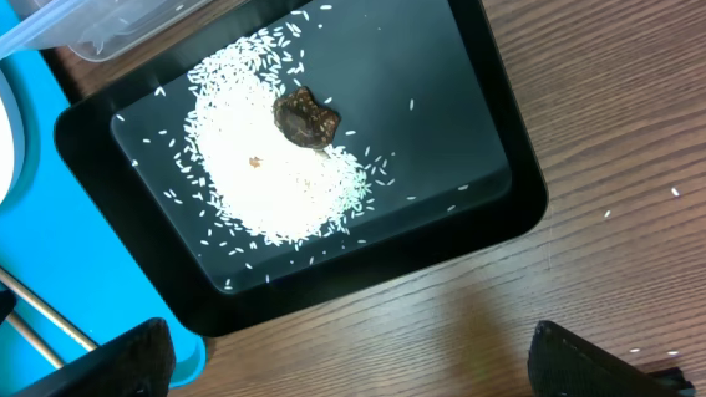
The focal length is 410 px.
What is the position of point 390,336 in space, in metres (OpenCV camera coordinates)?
(0.031, 0.114, 0.335)

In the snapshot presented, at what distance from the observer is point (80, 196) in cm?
31.6

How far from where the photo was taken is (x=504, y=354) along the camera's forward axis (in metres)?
0.327

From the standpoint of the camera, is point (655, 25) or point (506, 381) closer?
point (655, 25)

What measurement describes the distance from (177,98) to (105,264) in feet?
0.542

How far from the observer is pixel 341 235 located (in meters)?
0.302

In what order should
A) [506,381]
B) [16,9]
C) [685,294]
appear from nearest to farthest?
1. [16,9]
2. [685,294]
3. [506,381]

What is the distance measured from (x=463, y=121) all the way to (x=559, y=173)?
7.4cm

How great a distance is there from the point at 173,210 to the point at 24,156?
4.87 inches

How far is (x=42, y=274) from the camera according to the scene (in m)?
0.350

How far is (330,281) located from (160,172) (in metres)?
0.151

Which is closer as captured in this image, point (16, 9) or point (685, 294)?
point (16, 9)

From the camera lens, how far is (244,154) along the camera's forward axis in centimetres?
28.5

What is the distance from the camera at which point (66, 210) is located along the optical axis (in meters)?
0.322

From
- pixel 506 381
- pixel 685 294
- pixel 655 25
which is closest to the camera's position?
pixel 655 25

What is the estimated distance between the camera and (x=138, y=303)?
350 mm

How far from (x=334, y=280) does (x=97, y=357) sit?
0.758 ft

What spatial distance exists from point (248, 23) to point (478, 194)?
186mm

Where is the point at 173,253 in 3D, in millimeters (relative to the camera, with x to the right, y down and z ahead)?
(-140, 43, 313)

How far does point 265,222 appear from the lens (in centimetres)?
30.4

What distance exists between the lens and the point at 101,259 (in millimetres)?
337

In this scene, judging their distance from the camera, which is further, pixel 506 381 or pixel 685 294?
pixel 506 381

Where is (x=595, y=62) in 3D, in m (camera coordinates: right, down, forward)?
(0.145, -0.081, 0.241)
